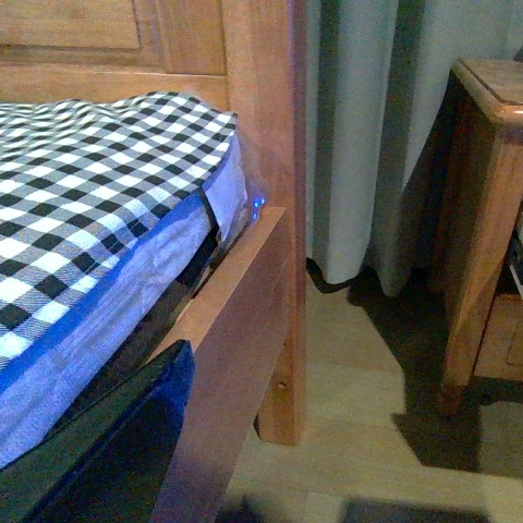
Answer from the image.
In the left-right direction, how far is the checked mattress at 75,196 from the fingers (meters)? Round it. Left: 0.14 m
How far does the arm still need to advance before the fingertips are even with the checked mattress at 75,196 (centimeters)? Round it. 13 cm
